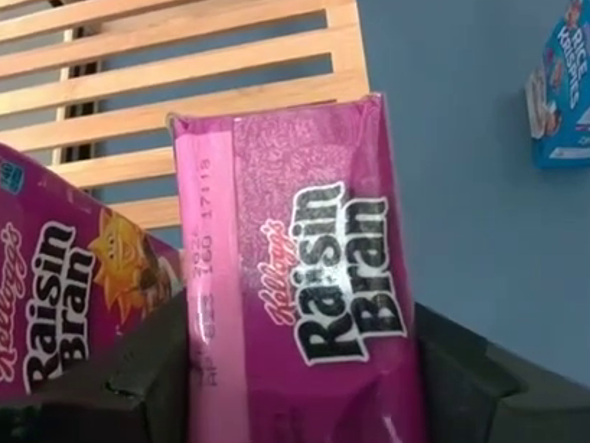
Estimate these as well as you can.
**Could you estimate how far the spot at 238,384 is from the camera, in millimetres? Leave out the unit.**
81

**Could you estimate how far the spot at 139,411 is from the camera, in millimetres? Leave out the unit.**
57

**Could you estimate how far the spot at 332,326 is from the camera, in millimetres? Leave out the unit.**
82

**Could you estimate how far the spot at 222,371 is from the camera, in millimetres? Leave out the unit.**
81

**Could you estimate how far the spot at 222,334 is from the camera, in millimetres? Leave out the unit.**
82

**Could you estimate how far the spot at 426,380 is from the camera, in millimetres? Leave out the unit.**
80

